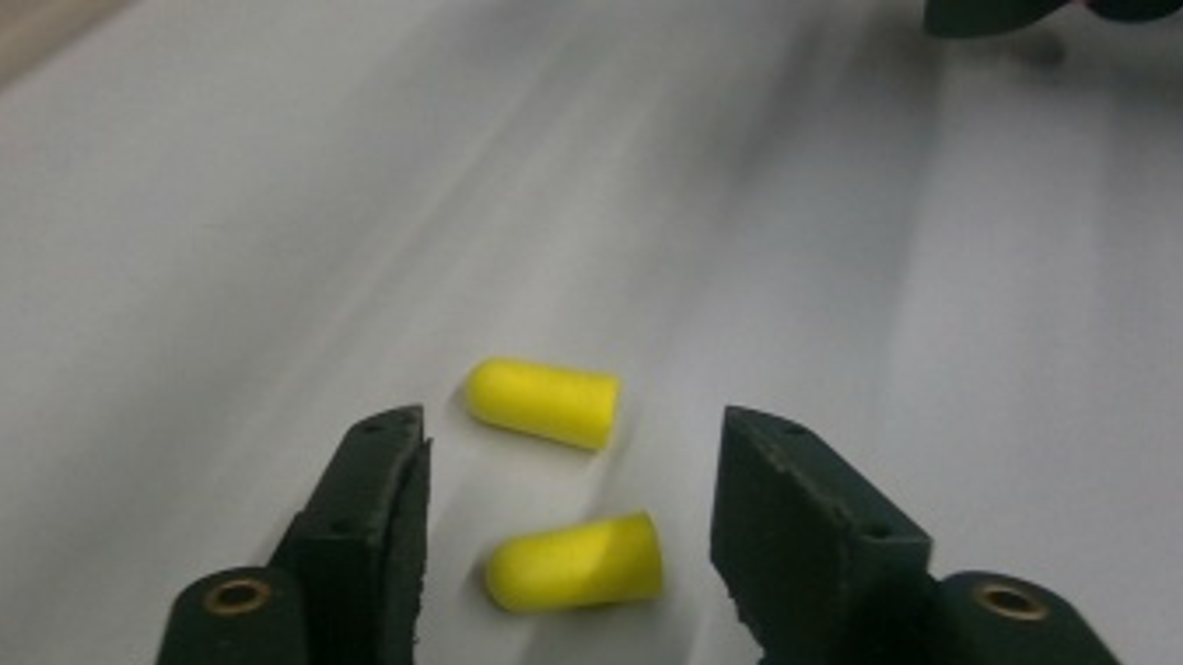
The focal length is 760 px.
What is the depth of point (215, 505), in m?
0.115
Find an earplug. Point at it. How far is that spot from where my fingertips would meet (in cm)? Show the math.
Where the fingertips would meet: pixel (572, 470), depth ≈ 11.4 cm
Earplug: pixel (586, 565), depth ≈ 10.6 cm
Ahead = object depth − fingertip depth = 10.6 − 11.4 = -0.8 cm
Right of the fingertips ≈ 0.1 cm
Down from the fingertips ≈ 1.3 cm
Straight-line distance = √(ahead² + right² + down²) = √((-0.8)² + 0.1² + 1.3²) = 1.5 cm
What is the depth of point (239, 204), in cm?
14.9
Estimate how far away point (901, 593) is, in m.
0.067
